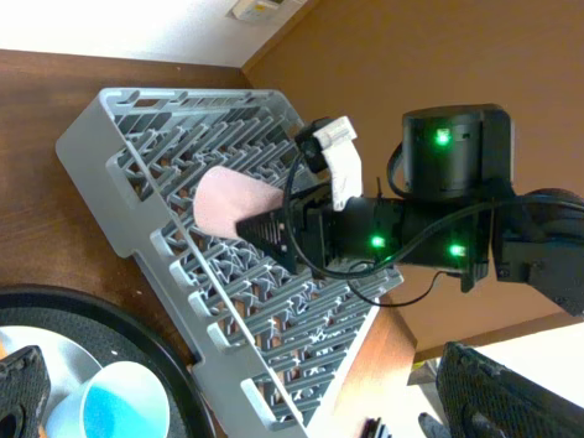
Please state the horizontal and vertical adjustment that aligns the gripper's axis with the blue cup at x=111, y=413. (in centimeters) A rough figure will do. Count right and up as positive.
[-12, -24]
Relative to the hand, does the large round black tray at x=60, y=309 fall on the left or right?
left
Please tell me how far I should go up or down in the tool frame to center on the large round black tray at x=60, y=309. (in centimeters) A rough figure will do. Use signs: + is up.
-18
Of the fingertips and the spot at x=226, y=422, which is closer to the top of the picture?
the fingertips
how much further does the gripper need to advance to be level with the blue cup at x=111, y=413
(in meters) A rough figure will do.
0.17
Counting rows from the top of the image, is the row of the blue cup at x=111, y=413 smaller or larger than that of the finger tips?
larger
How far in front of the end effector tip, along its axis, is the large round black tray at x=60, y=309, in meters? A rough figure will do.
0.25
